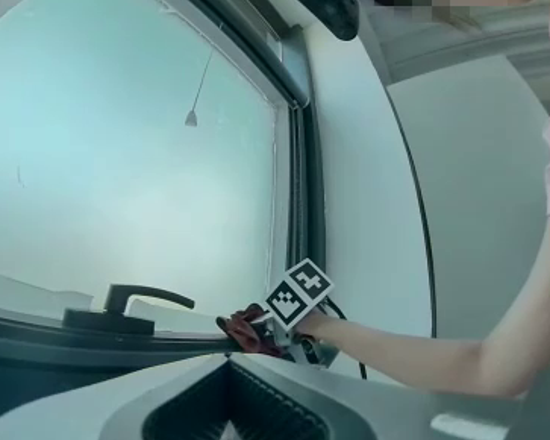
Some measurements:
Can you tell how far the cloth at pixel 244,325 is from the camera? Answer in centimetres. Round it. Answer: about 39 cm
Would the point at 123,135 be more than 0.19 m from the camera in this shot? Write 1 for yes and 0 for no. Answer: 1
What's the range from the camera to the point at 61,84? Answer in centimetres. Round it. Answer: about 22 cm
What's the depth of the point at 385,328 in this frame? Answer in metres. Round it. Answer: about 0.48 m
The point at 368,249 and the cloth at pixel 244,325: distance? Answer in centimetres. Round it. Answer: about 36 cm
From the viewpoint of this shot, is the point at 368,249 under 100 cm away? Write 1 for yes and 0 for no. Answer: 1
